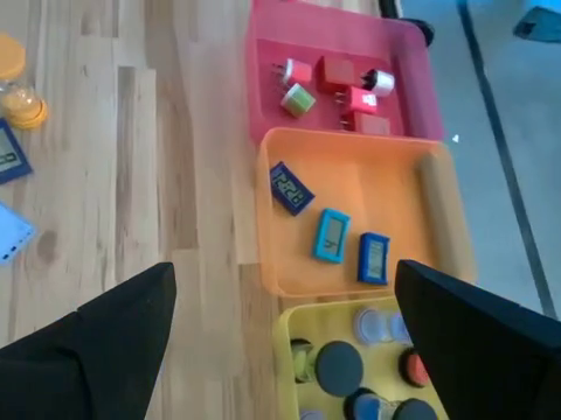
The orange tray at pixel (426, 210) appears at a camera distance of 53.2 cm.
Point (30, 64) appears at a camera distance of 41.0 cm.
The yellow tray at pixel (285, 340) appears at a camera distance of 36.6 cm.
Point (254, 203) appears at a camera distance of 45.9 cm.
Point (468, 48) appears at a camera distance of 210.7 cm.
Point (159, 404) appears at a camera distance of 36.2 cm.
